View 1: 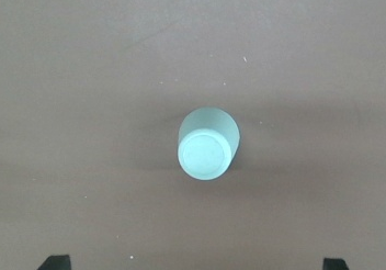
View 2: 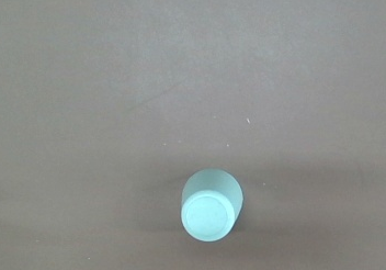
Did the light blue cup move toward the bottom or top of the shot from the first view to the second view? bottom
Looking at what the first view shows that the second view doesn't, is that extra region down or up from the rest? down
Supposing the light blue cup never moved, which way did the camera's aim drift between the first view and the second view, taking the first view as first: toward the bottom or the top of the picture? the top
